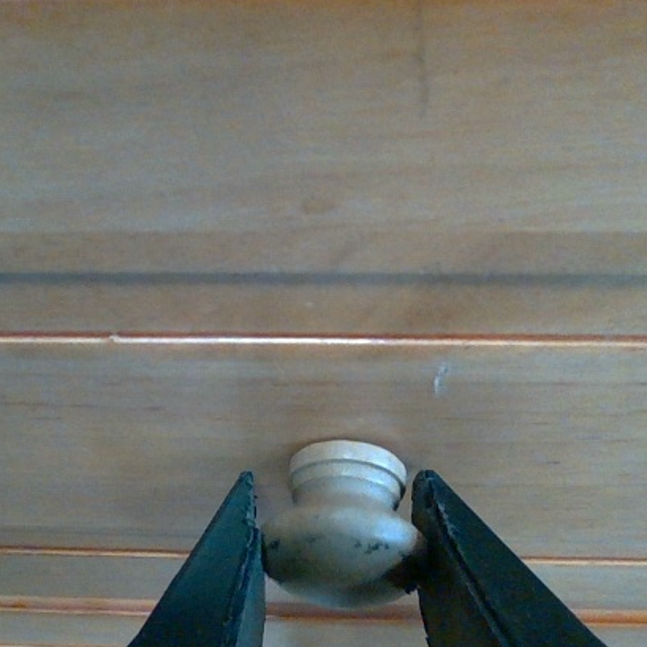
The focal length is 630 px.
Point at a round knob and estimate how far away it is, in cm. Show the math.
Position in the image: (339, 551)
Endpoints: (320, 603), (367, 445)
Size in pixels = √((367 - 320)² + (603 - 445)²) = 165 px
Actual size ≈ 2.3 cm
Distance from the camera = focal length · actual size / size in pixels = 630 · 2.3 / 165 = 8.8 cm
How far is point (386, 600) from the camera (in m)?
0.090
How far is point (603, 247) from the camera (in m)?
0.063
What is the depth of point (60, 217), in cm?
6.3
